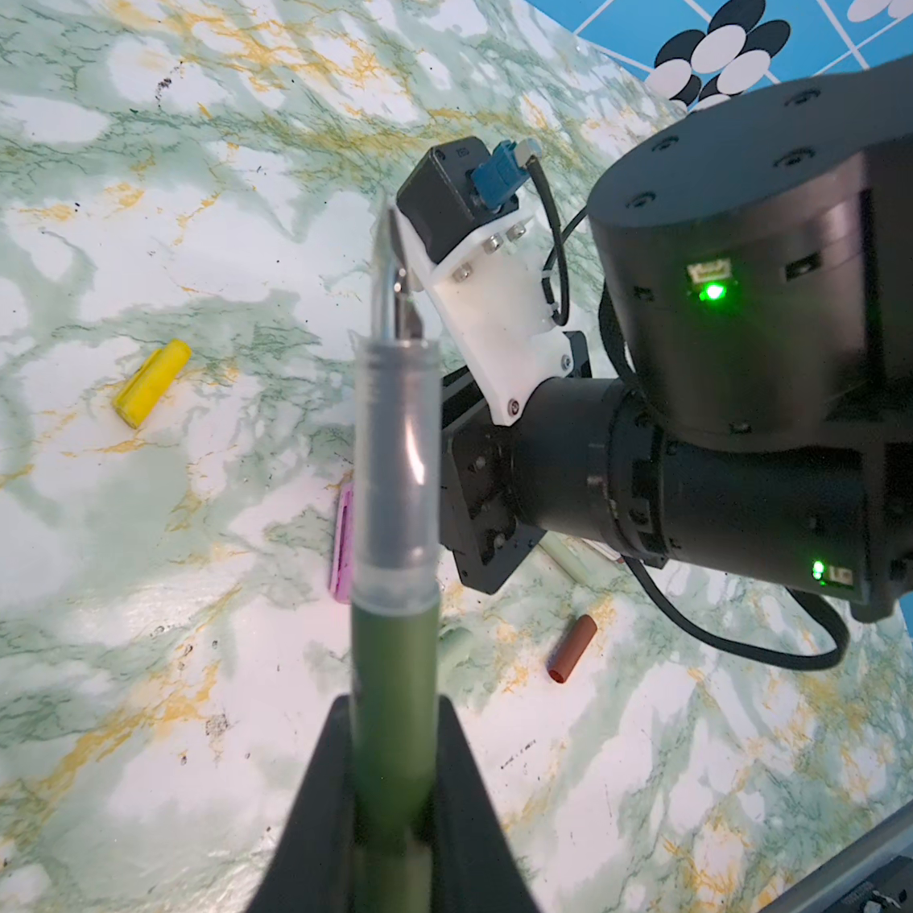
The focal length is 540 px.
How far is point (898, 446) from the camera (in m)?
0.12
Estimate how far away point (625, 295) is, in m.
0.13
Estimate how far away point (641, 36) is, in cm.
60.3
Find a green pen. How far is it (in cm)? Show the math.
Pixel: (394, 744)
Opposite edges: (353, 567), (436, 567)
Size in the image = 436 − 353 = 83 px
Real size ≈ 1.0 cm
Depth = focal length × real size ÷ size in the image = 540 × 1.0 ÷ 83 = 6.5 cm
